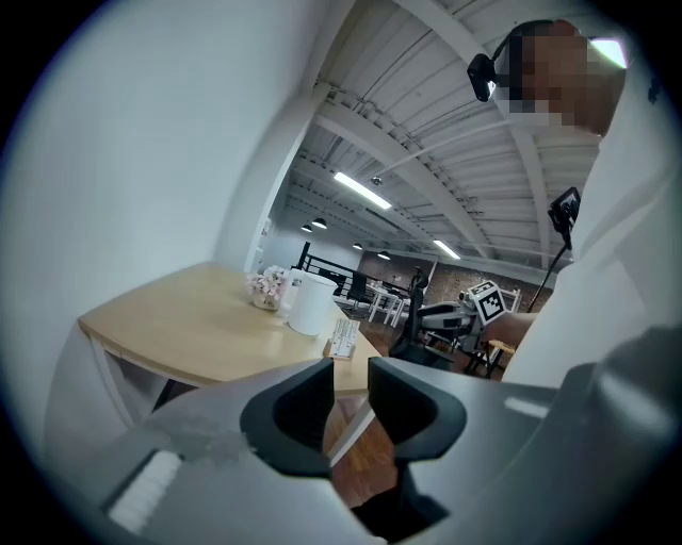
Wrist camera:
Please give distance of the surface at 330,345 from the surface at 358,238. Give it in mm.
~3863 mm
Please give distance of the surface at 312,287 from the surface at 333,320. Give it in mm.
~336 mm
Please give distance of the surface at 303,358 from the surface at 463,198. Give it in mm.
~3110 mm
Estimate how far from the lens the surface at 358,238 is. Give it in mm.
Somewhere near 4170 mm.
